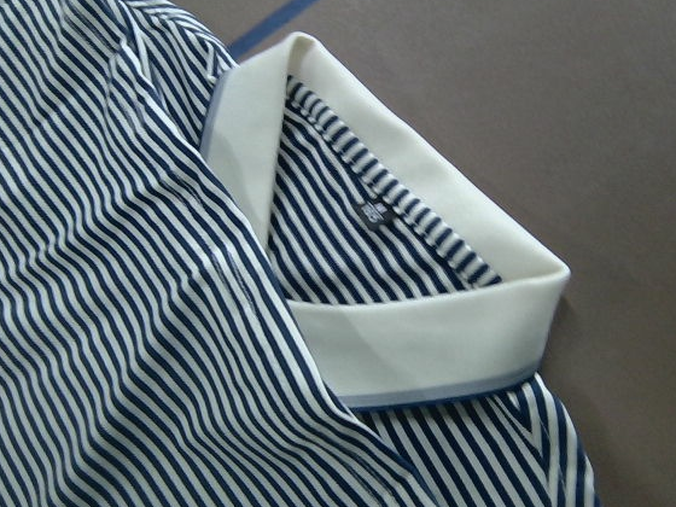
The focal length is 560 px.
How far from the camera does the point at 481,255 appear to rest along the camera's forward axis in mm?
220

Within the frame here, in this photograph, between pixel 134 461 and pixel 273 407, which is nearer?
pixel 273 407

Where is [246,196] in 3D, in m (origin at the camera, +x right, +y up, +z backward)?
(-0.041, 0.026, -0.253)

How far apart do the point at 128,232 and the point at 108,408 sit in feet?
0.260

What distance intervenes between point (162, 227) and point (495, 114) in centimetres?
15.7

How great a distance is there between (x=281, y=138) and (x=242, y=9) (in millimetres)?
80

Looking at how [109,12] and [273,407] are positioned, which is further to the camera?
[109,12]

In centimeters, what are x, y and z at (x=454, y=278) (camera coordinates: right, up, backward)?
(4.7, -1.0, -22.3)

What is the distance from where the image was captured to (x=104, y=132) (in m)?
0.278

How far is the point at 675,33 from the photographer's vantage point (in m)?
0.234

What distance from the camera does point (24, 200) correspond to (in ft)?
0.918

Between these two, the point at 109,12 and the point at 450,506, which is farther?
the point at 109,12

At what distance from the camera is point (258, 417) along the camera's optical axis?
21.8 cm

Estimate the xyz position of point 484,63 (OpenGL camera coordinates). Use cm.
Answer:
(6.5, 8.5, -25.0)

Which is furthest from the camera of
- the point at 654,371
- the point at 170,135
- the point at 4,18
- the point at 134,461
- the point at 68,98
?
the point at 4,18

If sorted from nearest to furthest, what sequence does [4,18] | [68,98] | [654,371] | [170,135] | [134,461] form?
[654,371] → [134,461] → [170,135] → [68,98] → [4,18]

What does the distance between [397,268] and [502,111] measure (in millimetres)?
83

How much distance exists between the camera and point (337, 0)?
27.5 centimetres

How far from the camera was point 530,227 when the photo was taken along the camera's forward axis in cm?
23.0

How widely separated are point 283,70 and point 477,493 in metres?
0.194

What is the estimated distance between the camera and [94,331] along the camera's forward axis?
0.827ft

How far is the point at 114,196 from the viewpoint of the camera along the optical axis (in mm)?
267

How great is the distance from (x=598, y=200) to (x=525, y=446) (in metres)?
0.101
